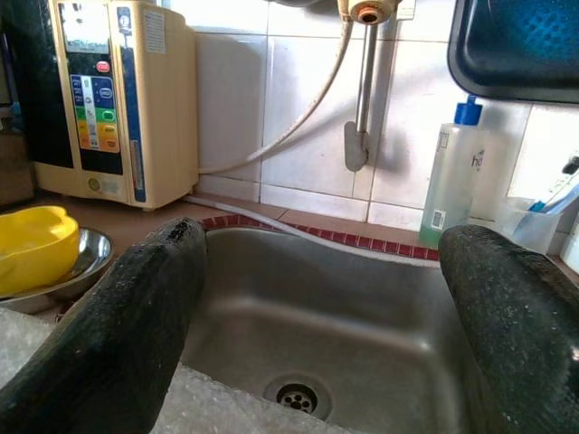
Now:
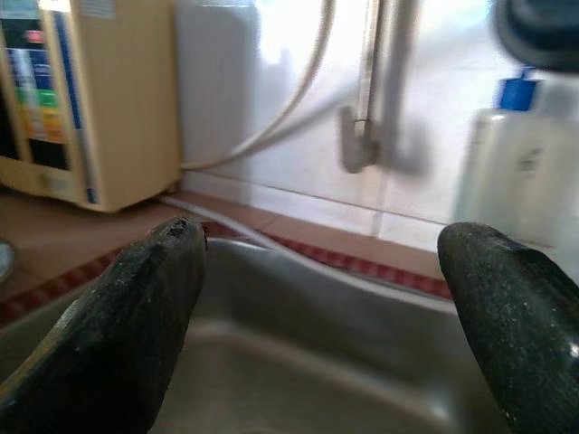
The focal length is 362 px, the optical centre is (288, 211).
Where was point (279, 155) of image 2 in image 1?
[287, 160]
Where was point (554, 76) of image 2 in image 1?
[490, 101]
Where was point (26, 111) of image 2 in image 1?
[84, 126]
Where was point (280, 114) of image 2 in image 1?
[292, 127]
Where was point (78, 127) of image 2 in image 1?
[133, 138]
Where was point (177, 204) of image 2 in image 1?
[203, 203]
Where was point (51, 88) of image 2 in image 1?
[111, 107]
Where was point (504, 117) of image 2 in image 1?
[458, 130]
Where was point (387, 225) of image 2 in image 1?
[376, 212]
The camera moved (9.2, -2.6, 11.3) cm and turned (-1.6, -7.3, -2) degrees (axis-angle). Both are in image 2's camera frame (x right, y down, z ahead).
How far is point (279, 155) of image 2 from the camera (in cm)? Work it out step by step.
In image 1: (287, 160)
Lens distortion: small
Without the rotation = (287, 160) rotated by (1.6, 7.3, 2) degrees = (335, 150)
Parallax in x = 335 - 279 = 56 px
Pixels from centre = 335 - 288 = 47 px
Depth = (focal length * move right - pixels from centre * move ahead) / parallax = (362 * 9.2 - 47 * 11.3) / 56 = (3330.4 - 531.1) / 56 = 2799.3 / 56 = 50.0 cm
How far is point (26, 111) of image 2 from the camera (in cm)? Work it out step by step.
In image 1: (84, 126)
Lens distortion: small
Without the rotation = (84, 126) rotated by (1.6, 7.3, 2) degrees = (143, 115)
Parallax in x = 143 - 26 = 117 px
Pixels from centre = 143 - 288 = -145 px
Depth = (focal length * move right - pixels from centre * move ahead) / parallax = (362 * 9.2 - (-145) * 11.3) / 117 = (3330.4 - (-1638.5)) / 117 = 4968.9 / 117 = 42.5 cm
